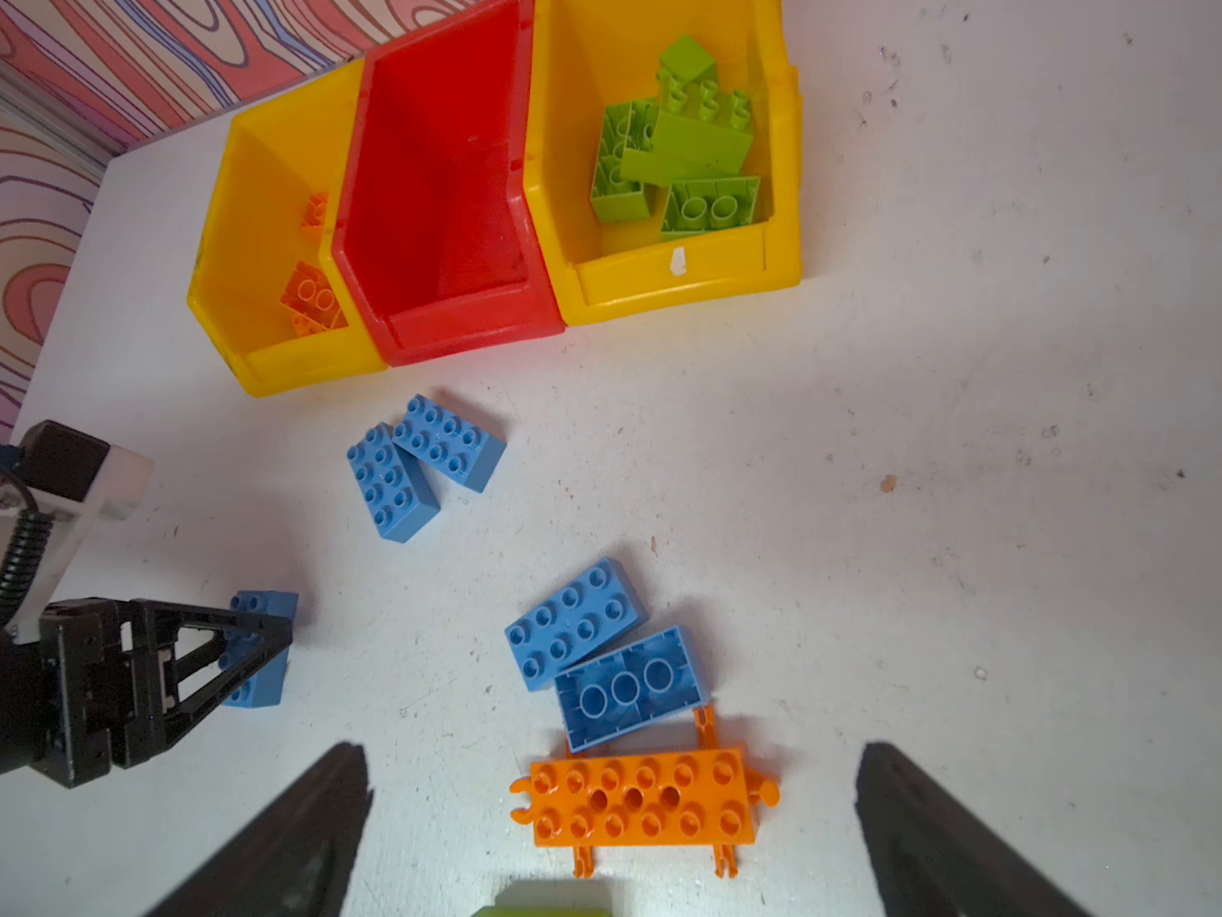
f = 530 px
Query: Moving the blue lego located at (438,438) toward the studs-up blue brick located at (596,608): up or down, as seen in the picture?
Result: down
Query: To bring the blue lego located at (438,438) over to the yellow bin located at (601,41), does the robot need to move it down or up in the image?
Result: up
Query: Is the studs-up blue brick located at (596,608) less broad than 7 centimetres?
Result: yes
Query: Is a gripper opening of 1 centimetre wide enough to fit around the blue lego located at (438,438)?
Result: no
